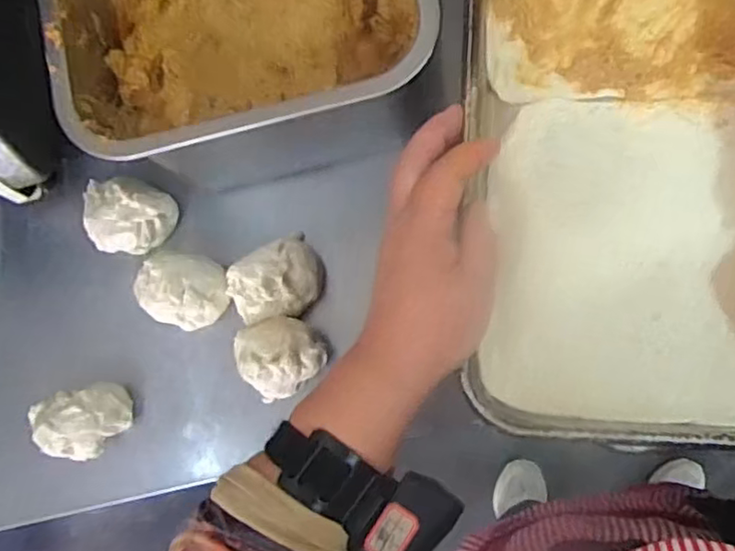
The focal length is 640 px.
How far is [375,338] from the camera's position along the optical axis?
342 millimetres

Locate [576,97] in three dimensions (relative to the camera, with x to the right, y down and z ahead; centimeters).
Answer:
(12.2, -10.3, 37.7)

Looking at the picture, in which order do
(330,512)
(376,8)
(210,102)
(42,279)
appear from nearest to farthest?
(330,512) → (210,102) → (376,8) → (42,279)

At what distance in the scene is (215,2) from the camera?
529mm

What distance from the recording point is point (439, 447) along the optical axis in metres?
1.329

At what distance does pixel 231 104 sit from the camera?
1.651 ft

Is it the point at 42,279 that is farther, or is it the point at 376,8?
the point at 42,279

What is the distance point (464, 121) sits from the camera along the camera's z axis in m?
0.372

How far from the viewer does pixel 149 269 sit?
55.4 cm

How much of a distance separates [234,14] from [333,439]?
14.25 inches

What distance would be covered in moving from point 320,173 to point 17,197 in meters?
0.264

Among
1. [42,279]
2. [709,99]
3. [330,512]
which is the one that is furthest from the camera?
[42,279]

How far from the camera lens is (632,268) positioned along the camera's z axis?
0.362 m

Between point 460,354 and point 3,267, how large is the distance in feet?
1.632

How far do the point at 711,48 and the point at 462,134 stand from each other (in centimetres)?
15.3

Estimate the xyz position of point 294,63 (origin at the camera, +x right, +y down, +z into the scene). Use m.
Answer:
(-0.056, -0.166, 0.533)

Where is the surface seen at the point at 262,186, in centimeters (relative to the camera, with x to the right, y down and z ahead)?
(-9.2, -7.7, 58.9)

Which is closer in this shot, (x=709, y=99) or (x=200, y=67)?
(x=709, y=99)

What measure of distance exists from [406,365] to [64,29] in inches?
13.43

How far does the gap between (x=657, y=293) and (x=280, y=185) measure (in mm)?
345

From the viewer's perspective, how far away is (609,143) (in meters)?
0.372

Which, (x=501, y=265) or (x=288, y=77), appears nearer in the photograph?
(x=501, y=265)

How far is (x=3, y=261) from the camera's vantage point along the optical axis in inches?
25.06
